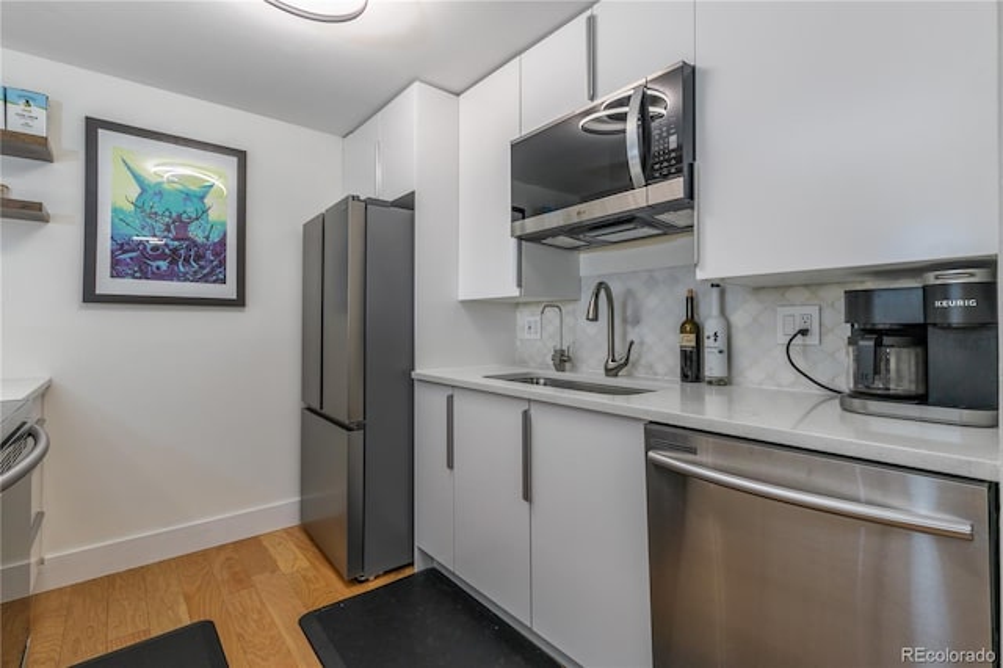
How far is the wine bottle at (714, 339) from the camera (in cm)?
156.0
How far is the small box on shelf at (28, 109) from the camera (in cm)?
186.7
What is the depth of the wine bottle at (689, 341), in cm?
163.6
